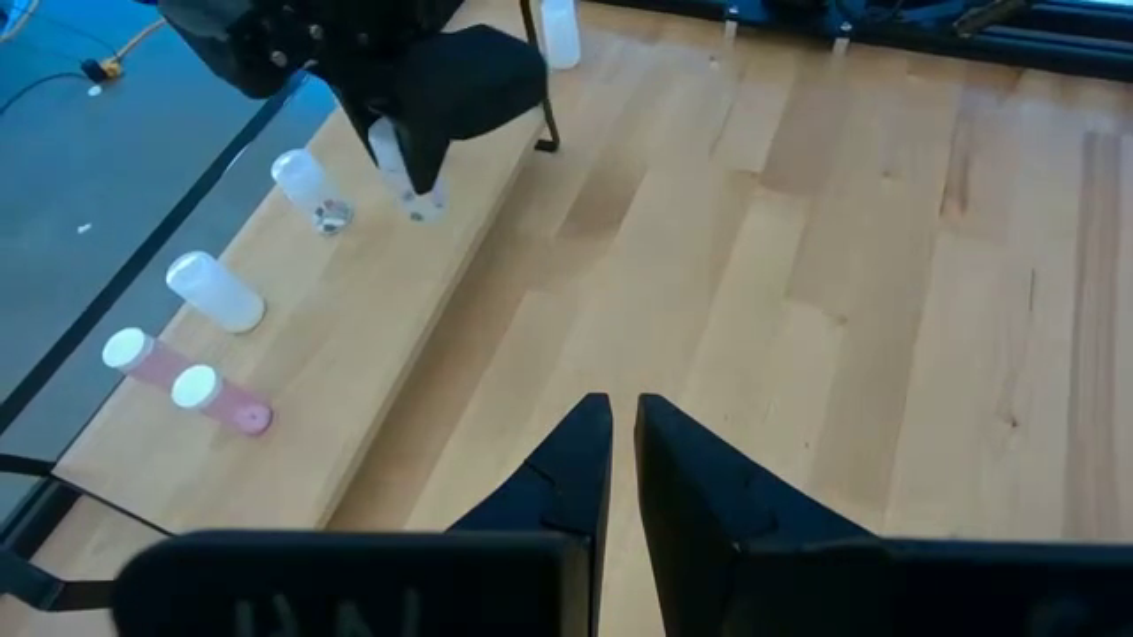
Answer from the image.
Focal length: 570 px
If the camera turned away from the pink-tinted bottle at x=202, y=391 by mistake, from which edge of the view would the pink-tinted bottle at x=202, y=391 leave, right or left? left
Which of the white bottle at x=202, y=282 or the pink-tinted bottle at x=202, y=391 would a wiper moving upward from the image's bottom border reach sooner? the pink-tinted bottle
